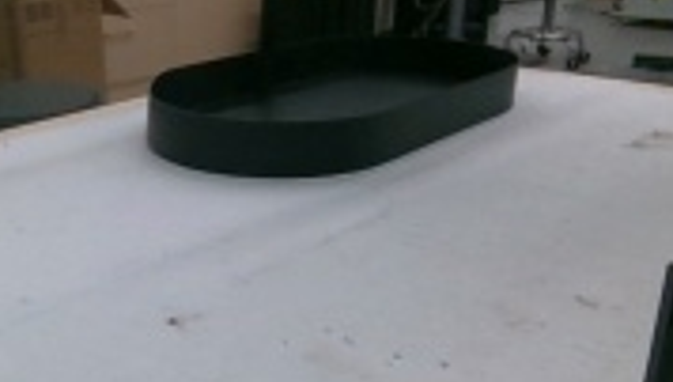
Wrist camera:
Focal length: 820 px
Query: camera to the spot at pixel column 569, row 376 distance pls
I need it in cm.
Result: 26.6
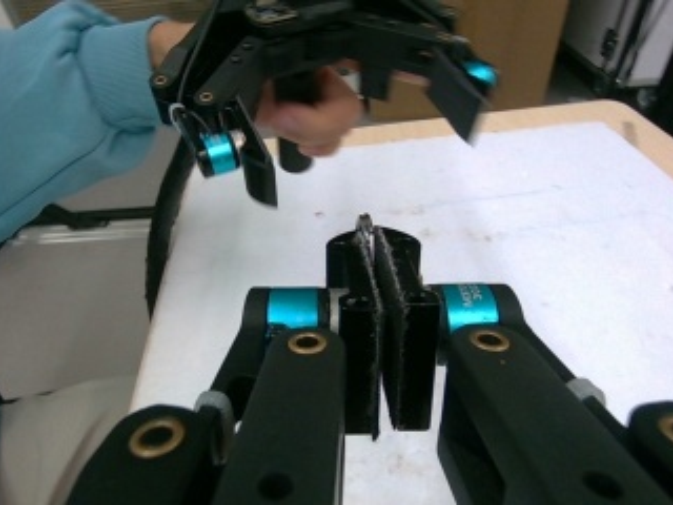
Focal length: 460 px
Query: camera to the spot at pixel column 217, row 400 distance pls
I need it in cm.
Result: 6.6
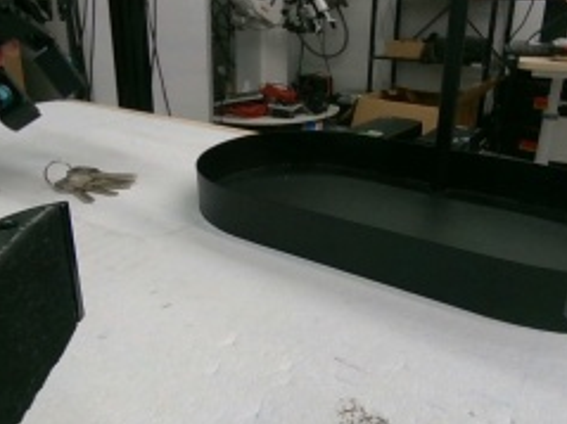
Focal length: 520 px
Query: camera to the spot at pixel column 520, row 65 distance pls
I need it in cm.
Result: 129.0
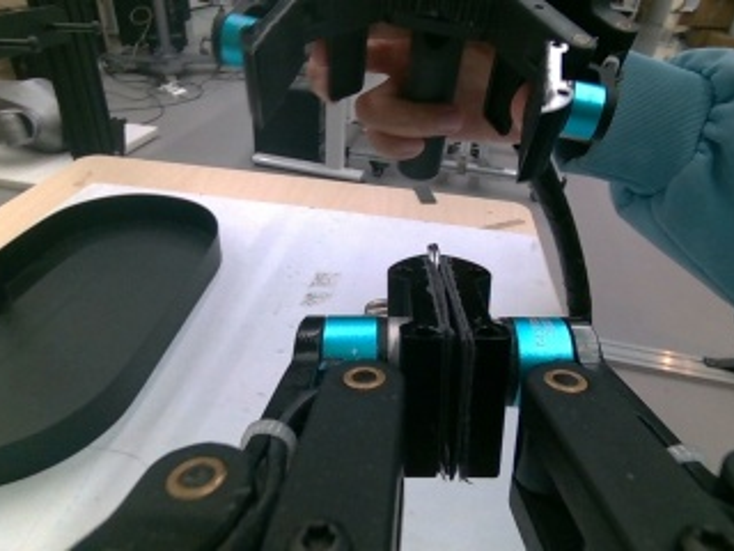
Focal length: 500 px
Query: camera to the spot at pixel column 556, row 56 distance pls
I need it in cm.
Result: 14.8
